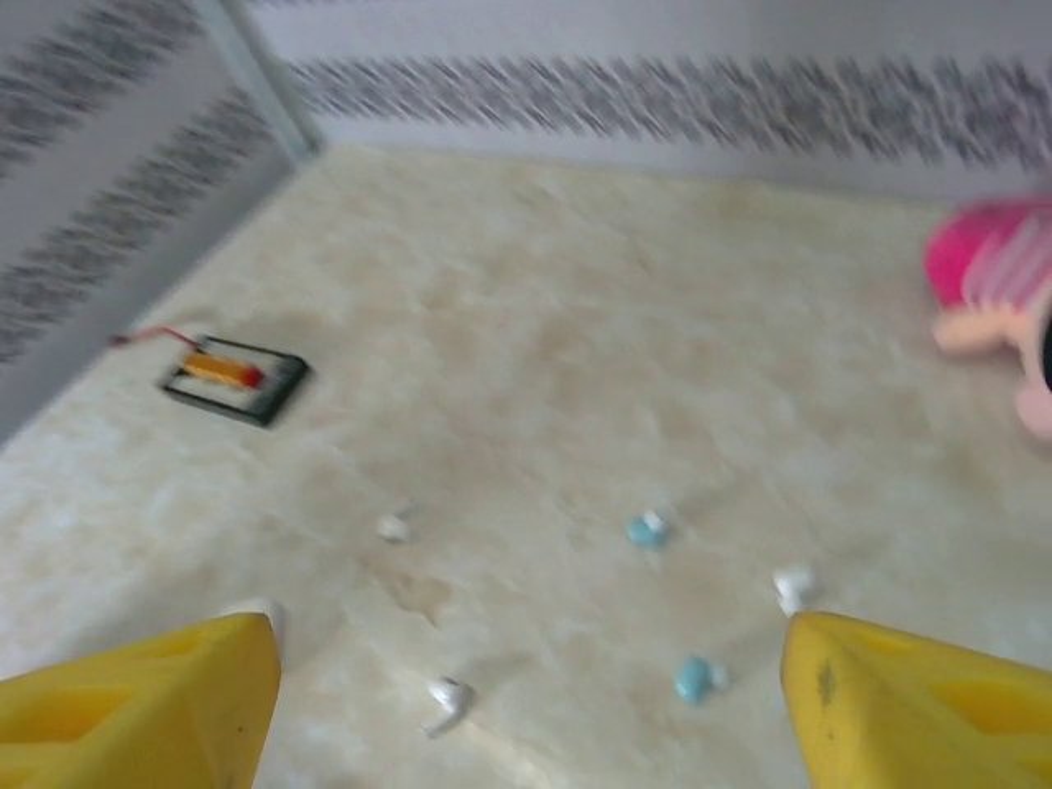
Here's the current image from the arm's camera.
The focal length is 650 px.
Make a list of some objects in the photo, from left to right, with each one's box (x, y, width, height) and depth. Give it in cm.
- black rectangular electronic device: [159, 337, 152, 90]; 55.4 cm
- white earbud: [422, 677, 53, 61]; 35.3 cm
- white earbud: [773, 567, 46, 49]; 33.3 cm
- pink doll: [925, 199, 127, 242]; 36.5 cm

